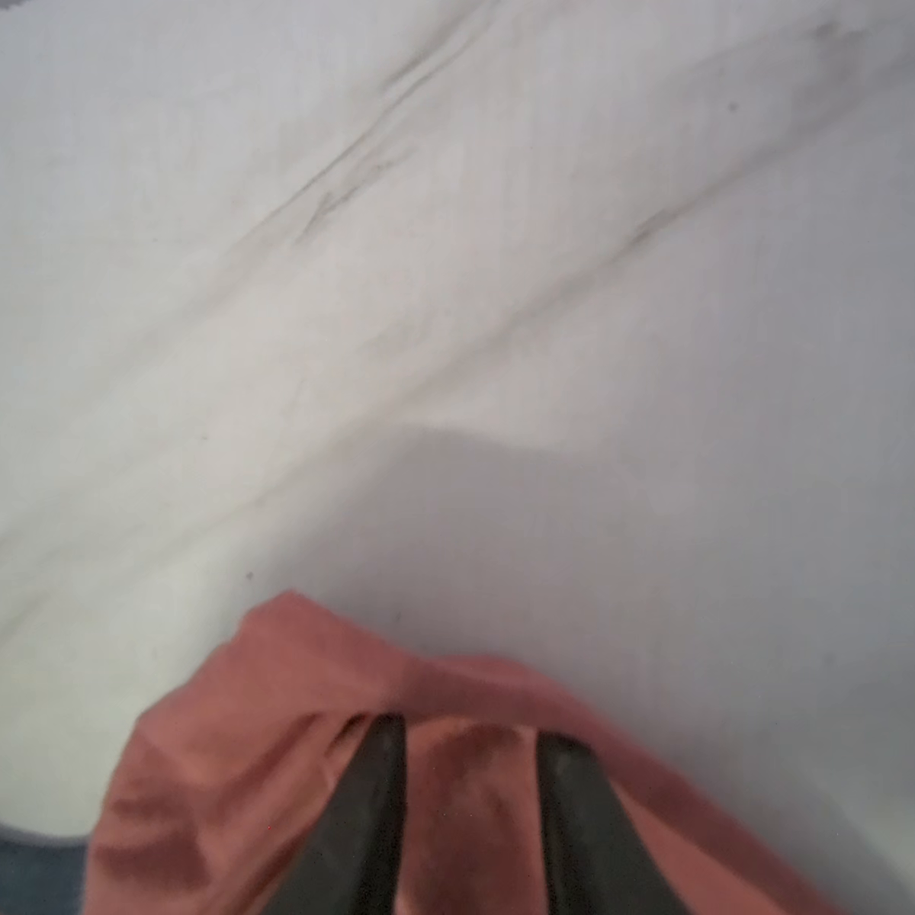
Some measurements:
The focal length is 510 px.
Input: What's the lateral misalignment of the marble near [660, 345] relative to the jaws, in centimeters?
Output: Right 3.6 cm.
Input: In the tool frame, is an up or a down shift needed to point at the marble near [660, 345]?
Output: Up.
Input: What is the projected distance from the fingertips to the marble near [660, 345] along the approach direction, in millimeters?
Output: 33 mm.
